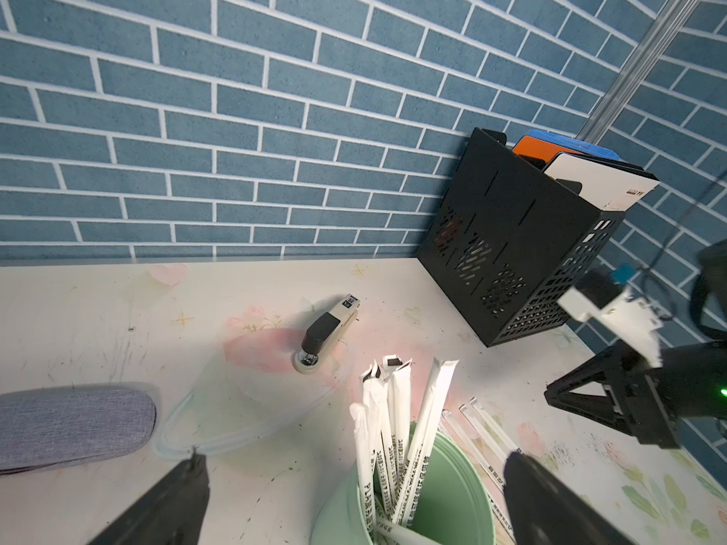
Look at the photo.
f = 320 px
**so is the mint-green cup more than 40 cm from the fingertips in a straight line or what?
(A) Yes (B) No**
(B) No

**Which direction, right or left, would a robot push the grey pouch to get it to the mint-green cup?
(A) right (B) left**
(A) right

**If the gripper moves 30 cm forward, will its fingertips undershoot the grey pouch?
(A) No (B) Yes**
(A) No

